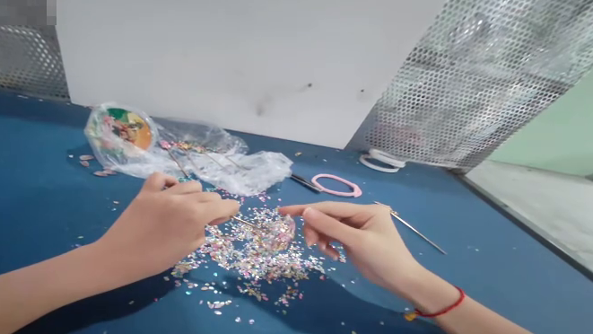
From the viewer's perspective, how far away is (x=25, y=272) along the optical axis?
0.486 feet

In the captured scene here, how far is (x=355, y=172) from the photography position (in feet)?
2.100

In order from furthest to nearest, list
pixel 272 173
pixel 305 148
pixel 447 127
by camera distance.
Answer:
1. pixel 447 127
2. pixel 305 148
3. pixel 272 173

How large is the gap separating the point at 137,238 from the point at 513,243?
0.609 m

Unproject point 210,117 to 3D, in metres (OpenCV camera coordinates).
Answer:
(-0.199, -0.148, 0.681)

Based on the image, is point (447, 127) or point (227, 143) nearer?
point (227, 143)

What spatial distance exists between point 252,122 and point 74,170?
40.2cm

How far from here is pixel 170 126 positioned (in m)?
0.555

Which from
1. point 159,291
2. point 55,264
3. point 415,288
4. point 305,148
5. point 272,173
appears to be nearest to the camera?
point 55,264

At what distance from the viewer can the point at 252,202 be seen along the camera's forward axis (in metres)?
0.407

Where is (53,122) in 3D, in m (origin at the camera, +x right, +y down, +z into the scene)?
(-0.426, -0.112, 0.470)

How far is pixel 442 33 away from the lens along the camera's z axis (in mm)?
667

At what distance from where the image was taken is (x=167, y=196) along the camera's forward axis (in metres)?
0.203

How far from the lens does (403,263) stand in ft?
0.805

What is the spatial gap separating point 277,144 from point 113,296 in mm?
560

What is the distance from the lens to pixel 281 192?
1.517 feet

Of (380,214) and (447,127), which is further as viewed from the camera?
(447,127)

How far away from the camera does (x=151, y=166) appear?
40.6 cm

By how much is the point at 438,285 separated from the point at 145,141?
0.431m

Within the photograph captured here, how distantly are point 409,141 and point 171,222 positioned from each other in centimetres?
72.6

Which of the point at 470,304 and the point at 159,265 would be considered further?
the point at 470,304

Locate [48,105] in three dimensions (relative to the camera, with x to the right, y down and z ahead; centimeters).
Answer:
(-48.4, -16.6, 52.9)

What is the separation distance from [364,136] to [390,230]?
0.550 metres
